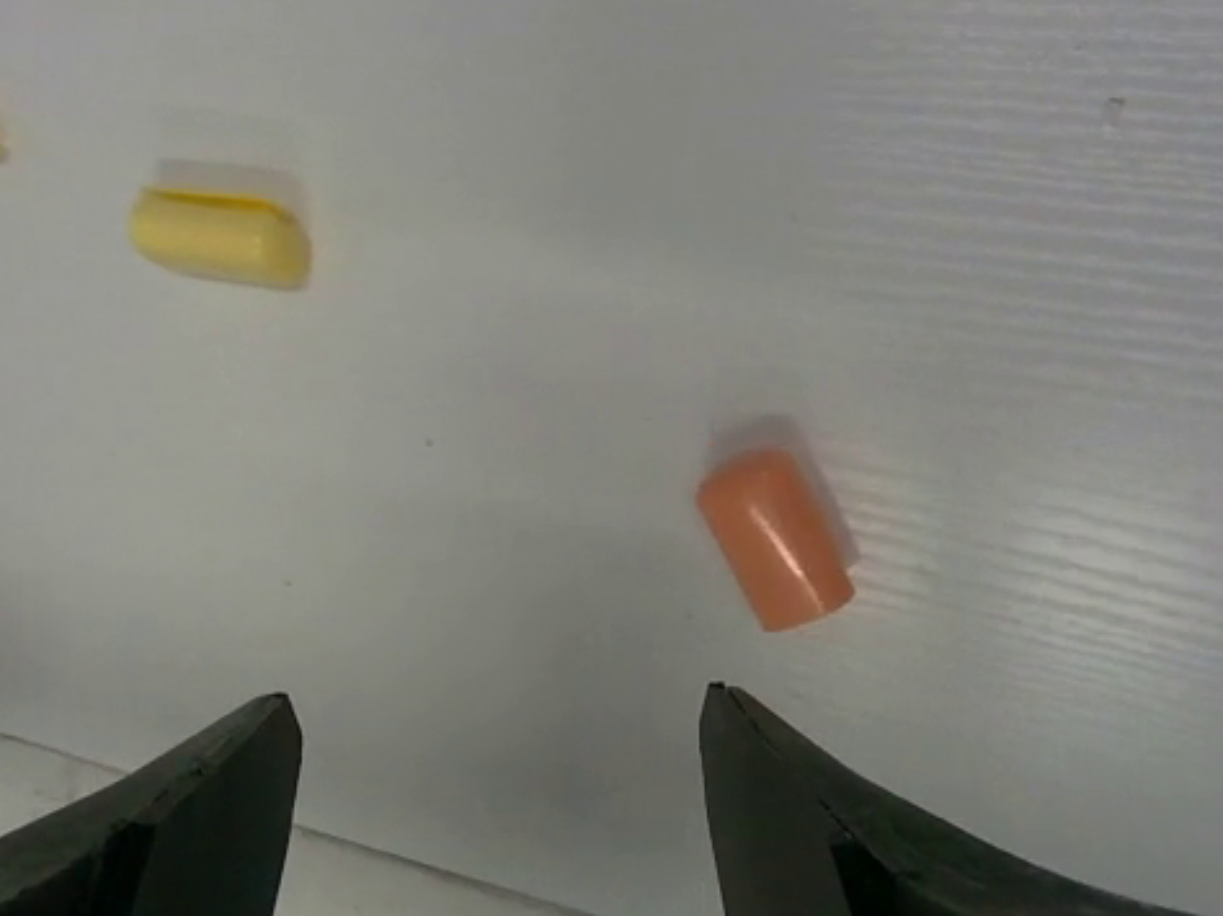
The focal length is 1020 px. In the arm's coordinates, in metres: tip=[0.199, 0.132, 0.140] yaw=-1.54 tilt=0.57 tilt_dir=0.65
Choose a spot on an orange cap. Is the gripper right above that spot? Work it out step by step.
Orange cap: at (767, 519)
Spot straight below the gripper: (685, 467)
Gap right in the picture ~ 0.023 m
Gap up in the picture ~ -0.006 m
Picture right, in the arm's axes = (cos(yaw), sin(yaw)) = (cos(-1.54), sin(-1.54)) = (0.031, -1.000)
Picture up, in the arm's axes = (-sin(yaw), cos(yaw)) = (1.000, 0.031)
Move = gap right * picture right + gap up * picture up = 0.023 * (0.031, -1.000) + (-0.006) * (1.000, 0.031) = (-0.005, -0.023) m
Target = tip + move = (0.199, 0.132) + (-0.005, -0.023) = (0.194, 0.109) m
Distance to move = sqrt((-0.005)**2 + (-0.023)**2) = 0.024 m
Lined up (within 0.02 m)? 0.024 >= 0.02, so no
